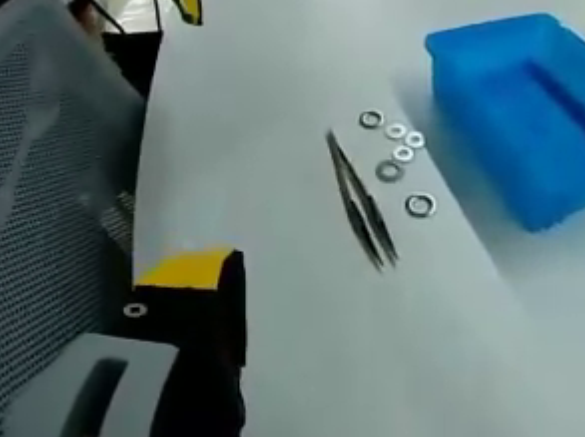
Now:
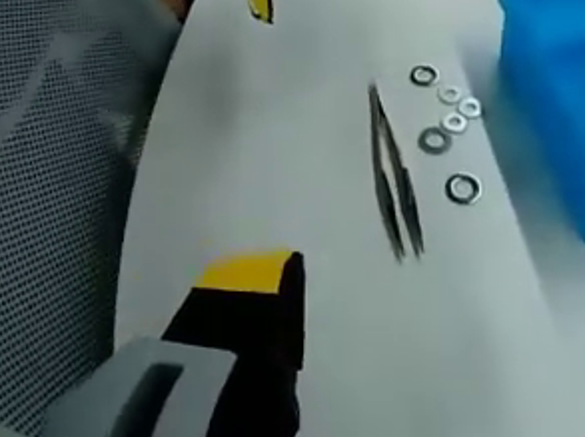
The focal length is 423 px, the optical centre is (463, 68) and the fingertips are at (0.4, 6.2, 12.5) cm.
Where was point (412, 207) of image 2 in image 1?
[382, 226]
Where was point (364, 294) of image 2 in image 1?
[349, 303]
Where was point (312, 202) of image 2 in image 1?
[289, 229]
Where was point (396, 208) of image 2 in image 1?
[368, 229]
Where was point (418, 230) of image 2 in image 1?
[390, 243]
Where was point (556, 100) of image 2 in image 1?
[486, 122]
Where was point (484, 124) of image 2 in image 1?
[428, 152]
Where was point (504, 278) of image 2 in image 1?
[468, 272]
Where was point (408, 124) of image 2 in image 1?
[365, 161]
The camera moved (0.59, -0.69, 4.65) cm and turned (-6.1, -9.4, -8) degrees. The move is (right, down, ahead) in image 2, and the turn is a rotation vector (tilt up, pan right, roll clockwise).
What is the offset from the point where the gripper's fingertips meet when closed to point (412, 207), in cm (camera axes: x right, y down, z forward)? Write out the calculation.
Match in image 1: (382, 226)
Lens distortion: too large to triangulate
Depth by eye ≈ 21.0 cm
Right of the camera ≈ -2.6 cm
Down from the camera ≈ 7.2 cm
Offset = (right, down, depth) - fingertips = (-2.6, 7.2, 21.0) - (0.4, 6.2, 12.5) = (-3.0, 1.0, 8.5) cm
Is that point where the fingertips would close? no
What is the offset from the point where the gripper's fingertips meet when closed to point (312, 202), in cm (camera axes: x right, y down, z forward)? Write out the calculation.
Match in image 1: (289, 229)
Lens distortion: too large to triangulate
Depth by eye ≈ 20.6 cm
Right of the camera ≈ -8.0 cm
Down from the camera ≈ 7.1 cm
Offset = (right, down, depth) - fingertips = (-8.0, 7.1, 20.6) - (0.4, 6.2, 12.5) = (-8.4, 0.9, 8.1) cm
Is that point where the fingertips would close? no
